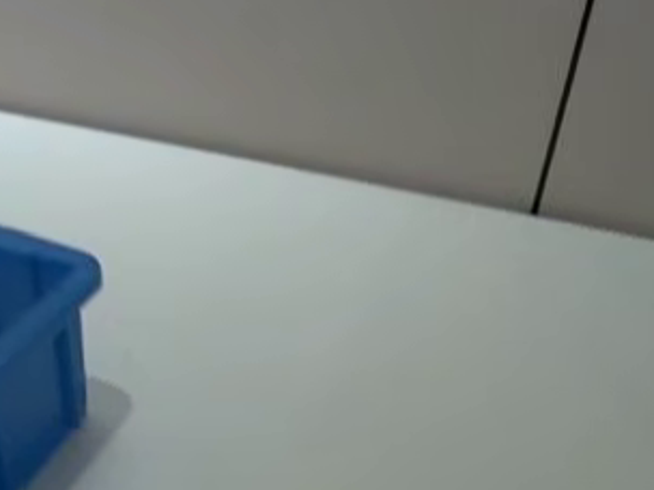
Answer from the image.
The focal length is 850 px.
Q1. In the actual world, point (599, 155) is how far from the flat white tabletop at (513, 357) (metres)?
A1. 0.169m.

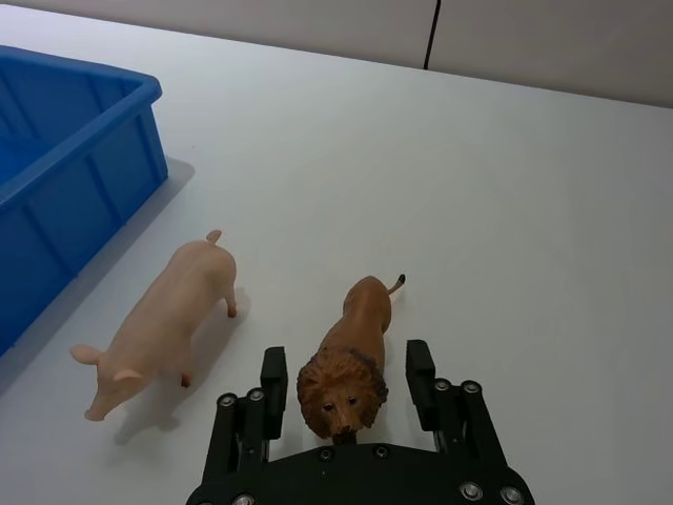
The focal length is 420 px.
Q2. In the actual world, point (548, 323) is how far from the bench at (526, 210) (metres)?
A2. 0.100m.

